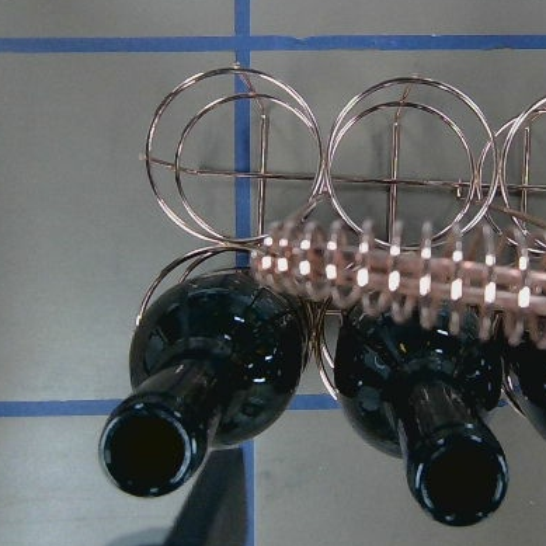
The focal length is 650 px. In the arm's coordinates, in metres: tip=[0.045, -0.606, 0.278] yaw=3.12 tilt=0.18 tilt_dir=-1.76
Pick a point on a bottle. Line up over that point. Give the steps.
Bottle: pixel (218, 350)
Where the gripper would land: (405, 437)
Error right in the picture ≈ -0.063 m
Error up in the picture ≈ 0.023 m
Picture right, in the arm's axes = (cos(yaw), sin(yaw)) = (cos(3.12), sin(3.12)) = (-1.000, 0.022)
Picture up, in the arm's axes = (-sin(yaw), cos(yaw)) = (-0.022, -1.000)
Move = error right · picture right + error up · picture up = -0.063 · (-1.000, 0.022) + 0.023 · (-0.022, -1.000) = (0.062, -0.024) m
Target = tip + move = (0.045, -0.606) + (0.062, -0.024) = (0.107, -0.630) m
Distance to move = √(0.062² + (-0.024)²) = 0.066 m
Already lined up (within 0.02 m)? 0.066 ≥ 0.02, so no
